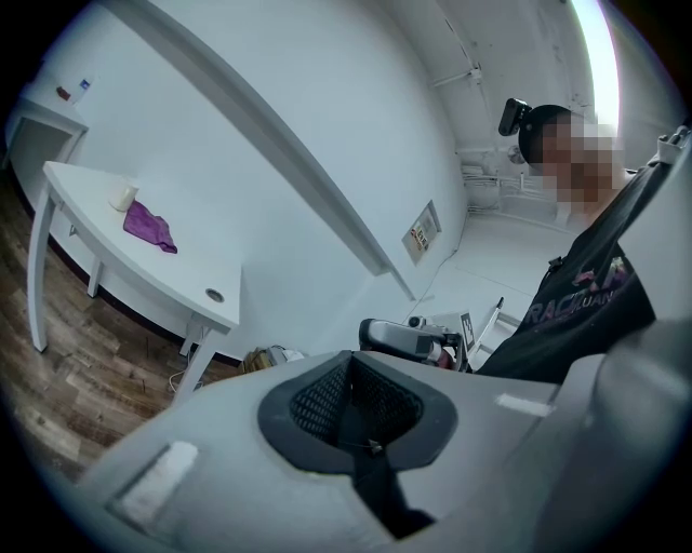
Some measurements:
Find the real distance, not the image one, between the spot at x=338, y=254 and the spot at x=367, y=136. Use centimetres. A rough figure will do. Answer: ~83 cm
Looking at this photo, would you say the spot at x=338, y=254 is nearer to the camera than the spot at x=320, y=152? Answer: no
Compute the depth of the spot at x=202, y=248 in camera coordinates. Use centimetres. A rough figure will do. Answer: ~59 cm
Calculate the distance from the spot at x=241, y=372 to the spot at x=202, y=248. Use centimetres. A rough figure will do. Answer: ~89 cm
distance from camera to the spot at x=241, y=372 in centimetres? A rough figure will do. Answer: ~93 cm
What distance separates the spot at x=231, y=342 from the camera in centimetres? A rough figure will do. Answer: ~94 cm
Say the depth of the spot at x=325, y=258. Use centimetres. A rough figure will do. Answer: ~115 cm
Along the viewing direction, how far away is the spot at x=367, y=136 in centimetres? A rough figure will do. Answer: ~86 cm
